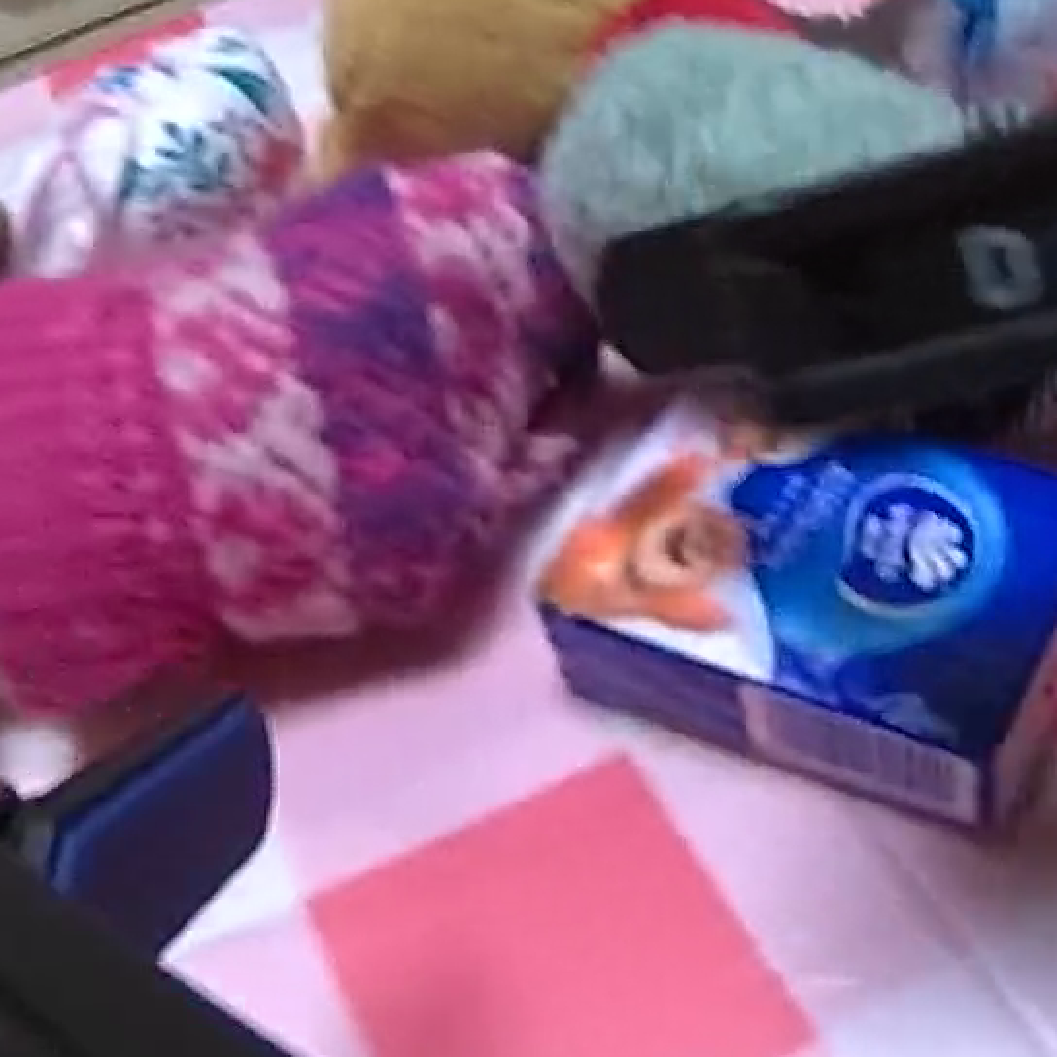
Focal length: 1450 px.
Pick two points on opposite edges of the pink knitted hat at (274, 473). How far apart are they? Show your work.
Physical size ≈ 6.1 cm
Opposite edges: (206, 243), (323, 635)
Apparent size = sqrt((323 - 206)^2 + (635 - 243)^2) = 409 px
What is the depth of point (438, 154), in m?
0.24
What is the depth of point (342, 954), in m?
0.18
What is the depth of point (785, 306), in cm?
12.8
